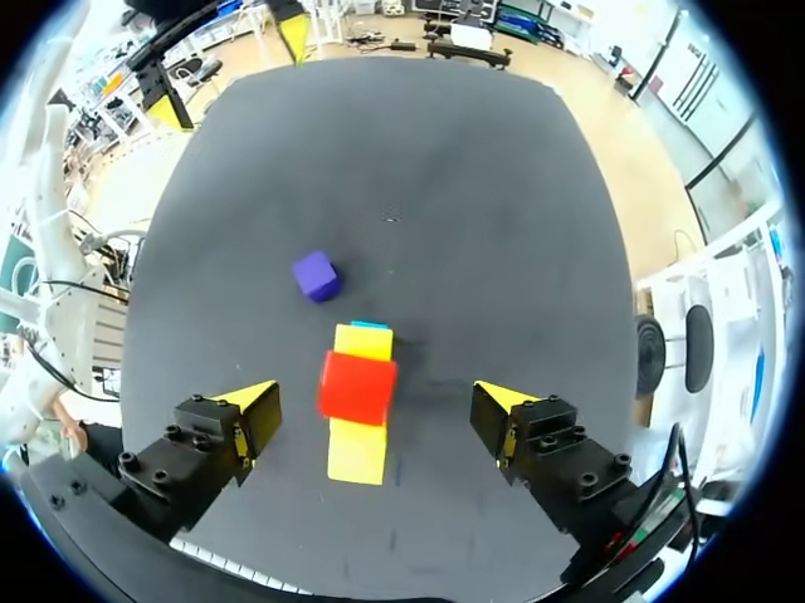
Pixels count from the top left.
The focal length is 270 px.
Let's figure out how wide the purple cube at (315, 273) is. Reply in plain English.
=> The purple cube at (315, 273) is approximately 3 cm in width.
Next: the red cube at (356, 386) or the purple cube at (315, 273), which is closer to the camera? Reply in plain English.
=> Looking at the red cube at (356, 386) and the purple cube at (315, 273), what sits nearer the lens is the red cube.
